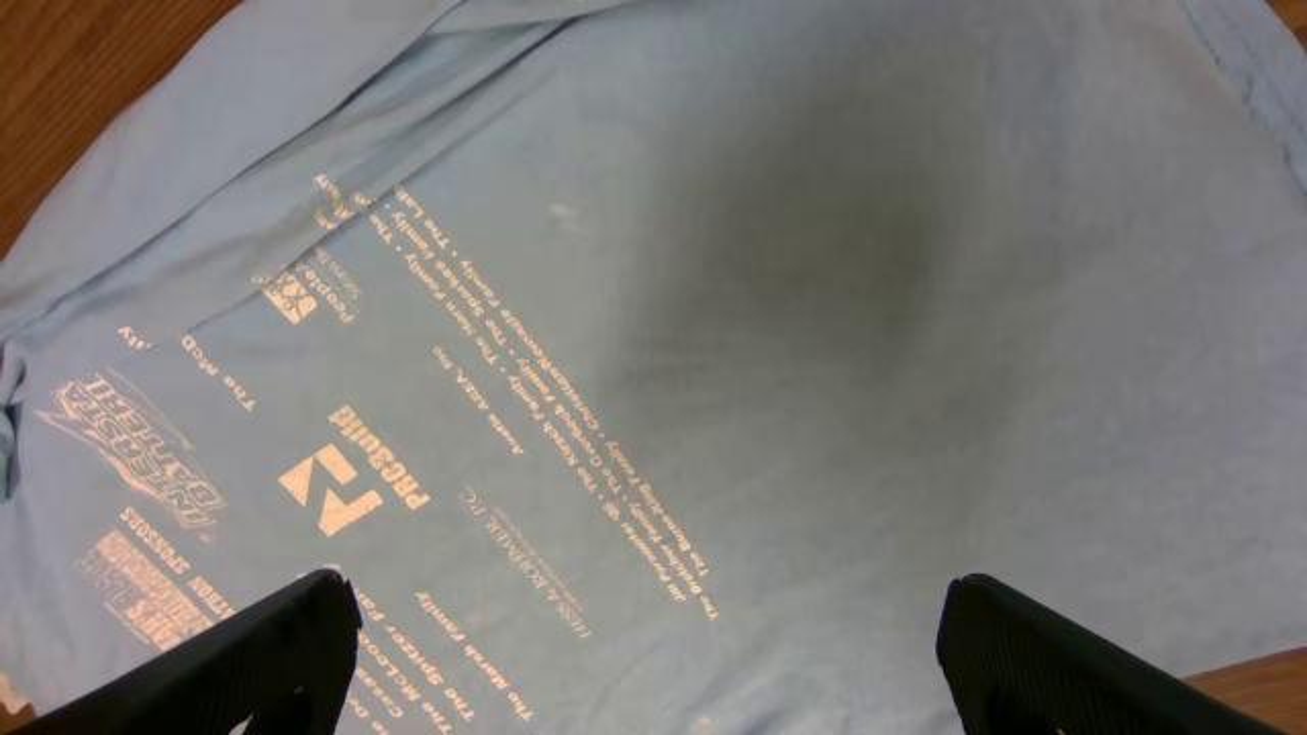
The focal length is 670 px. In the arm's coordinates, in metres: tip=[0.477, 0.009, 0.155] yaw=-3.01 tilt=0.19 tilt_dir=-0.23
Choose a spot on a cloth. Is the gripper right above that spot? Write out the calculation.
Cloth: pixel (660, 323)
Spot straight below the gripper: (728, 307)
Gap right in the picture ≈ -0.025 m
Gap up in the picture ≈ -0.009 m
Picture right, in the arm's axes = (cos(yaw), sin(yaw)) = (cos(-3.01), sin(-3.01)) = (-0.991, -0.131)
Picture up, in the arm's axes = (-sin(yaw), cos(yaw)) = (0.131, -0.991)
Move = gap right * picture right + gap up * picture up = -0.025 * (-0.991, -0.131) + (-0.009) * (0.131, -0.991) = (0.024, 0.012) m
Target = tip + move = (0.477, 0.009) + (0.024, 0.012) = (0.501, 0.021) m
Distance to move = sqrt(0.024^2 + 0.012^2) = 0.027 m
Lined up (within 0.02 m)? 0.027 >= 0.02, so no
